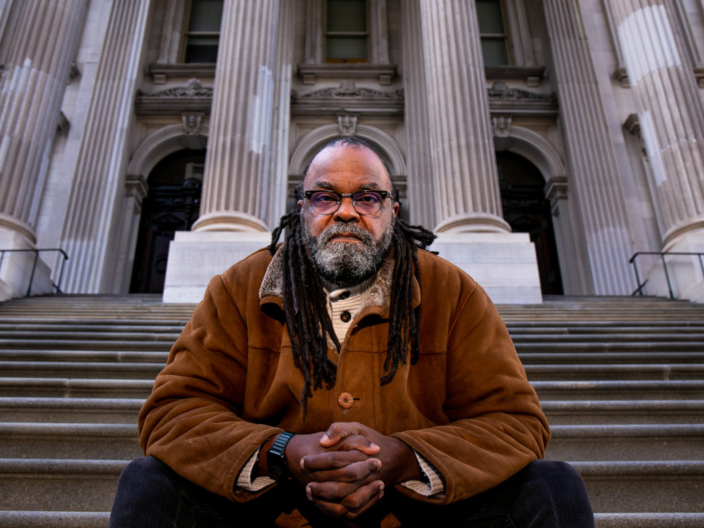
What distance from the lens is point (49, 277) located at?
9621 mm

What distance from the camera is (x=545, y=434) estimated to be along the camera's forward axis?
172cm

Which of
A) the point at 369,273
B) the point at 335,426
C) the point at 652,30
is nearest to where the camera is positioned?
the point at 335,426

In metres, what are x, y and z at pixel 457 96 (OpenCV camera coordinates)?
(1.62, -2.57, 8.65)

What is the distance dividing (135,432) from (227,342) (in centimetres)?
172

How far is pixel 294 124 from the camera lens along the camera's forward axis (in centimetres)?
1339

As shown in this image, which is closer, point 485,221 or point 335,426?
point 335,426

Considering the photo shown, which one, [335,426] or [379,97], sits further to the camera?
[379,97]

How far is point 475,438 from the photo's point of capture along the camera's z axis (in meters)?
1.57

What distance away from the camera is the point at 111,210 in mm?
11538

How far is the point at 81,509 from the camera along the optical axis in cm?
267

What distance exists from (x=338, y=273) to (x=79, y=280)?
10206mm

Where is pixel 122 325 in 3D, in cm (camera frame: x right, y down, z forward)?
(-242, 65, 589)

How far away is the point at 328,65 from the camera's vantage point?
45.0 ft

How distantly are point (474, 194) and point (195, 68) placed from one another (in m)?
8.68

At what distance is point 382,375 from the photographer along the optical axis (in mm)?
1812

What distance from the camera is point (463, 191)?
8.12m

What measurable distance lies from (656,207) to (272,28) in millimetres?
8483

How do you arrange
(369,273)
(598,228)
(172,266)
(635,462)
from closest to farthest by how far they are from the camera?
(369,273) < (635,462) < (172,266) < (598,228)

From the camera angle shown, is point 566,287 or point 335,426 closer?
point 335,426

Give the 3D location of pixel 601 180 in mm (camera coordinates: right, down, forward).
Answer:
(5336, -1789, 12092)

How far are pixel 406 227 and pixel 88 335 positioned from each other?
433cm

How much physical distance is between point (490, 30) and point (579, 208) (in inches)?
234
